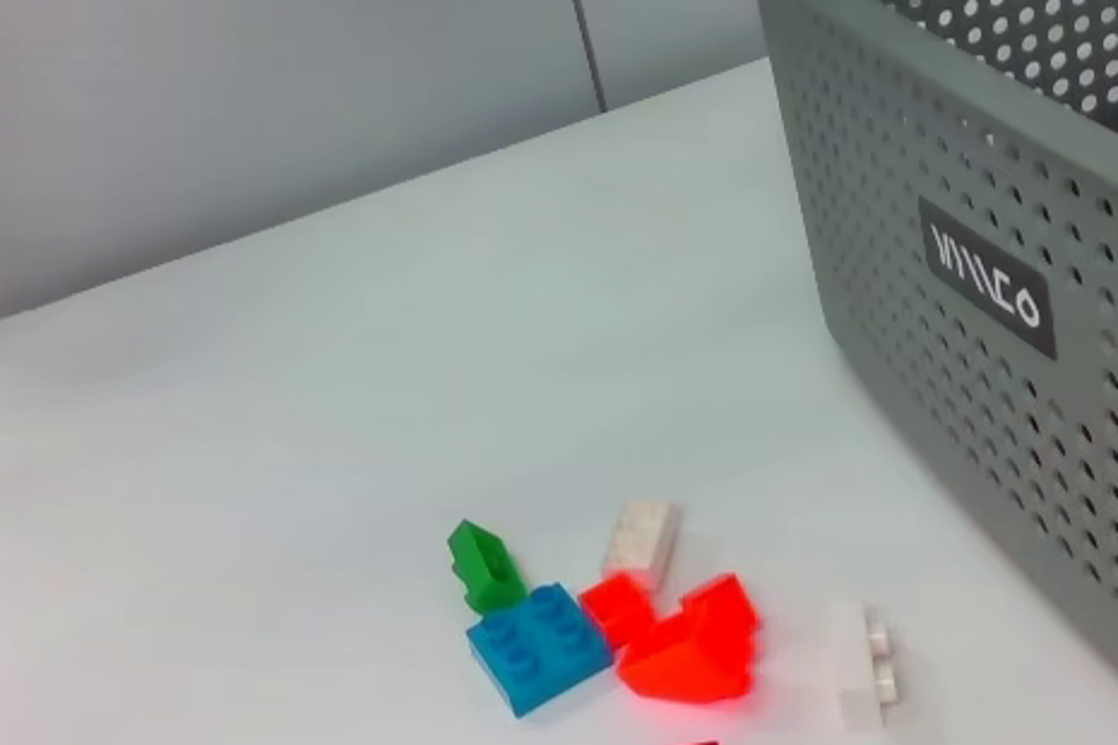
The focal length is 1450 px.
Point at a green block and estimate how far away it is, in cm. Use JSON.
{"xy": [482, 565], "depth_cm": 43.5}
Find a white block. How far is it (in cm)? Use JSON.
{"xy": [643, 537], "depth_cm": 43.5}
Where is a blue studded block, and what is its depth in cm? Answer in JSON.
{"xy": [537, 645], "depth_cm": 40.9}
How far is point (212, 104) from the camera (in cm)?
69.9
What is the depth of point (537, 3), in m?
0.716
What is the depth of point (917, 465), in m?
0.448
